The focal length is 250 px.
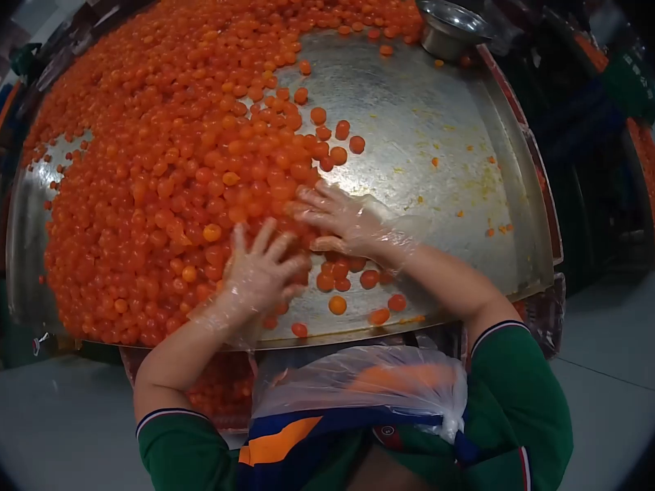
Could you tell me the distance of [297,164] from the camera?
1.383ft

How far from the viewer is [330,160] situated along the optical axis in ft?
1.440

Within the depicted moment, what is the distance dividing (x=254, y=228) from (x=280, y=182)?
0.276 ft

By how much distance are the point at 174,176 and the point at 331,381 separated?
0.408 m

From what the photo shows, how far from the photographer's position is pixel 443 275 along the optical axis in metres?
0.326

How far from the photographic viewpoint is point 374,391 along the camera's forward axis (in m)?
0.192

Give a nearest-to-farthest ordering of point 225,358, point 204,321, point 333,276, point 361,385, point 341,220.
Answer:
point 361,385
point 204,321
point 341,220
point 333,276
point 225,358

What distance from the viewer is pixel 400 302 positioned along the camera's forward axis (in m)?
0.407

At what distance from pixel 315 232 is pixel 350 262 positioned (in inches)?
3.02

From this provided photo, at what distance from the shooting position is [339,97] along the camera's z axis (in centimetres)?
46.3

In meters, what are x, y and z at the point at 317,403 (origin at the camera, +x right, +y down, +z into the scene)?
(-0.007, 0.143, 0.195)

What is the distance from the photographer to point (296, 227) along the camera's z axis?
389mm

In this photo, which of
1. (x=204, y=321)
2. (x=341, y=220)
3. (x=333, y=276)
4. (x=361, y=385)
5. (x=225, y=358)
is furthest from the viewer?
(x=225, y=358)

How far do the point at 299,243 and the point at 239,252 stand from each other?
9.6cm

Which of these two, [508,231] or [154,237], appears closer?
[154,237]

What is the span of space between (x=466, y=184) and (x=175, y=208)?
552 mm

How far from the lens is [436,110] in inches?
17.99

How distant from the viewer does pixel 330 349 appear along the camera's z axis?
373mm

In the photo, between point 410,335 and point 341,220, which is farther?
point 410,335

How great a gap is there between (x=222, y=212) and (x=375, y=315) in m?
0.309

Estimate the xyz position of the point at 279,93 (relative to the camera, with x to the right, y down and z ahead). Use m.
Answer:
(-0.095, -0.312, 0.439)

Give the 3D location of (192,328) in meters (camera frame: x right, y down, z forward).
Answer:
(-0.183, 0.114, 0.295)

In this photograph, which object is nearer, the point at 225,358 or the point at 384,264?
the point at 384,264
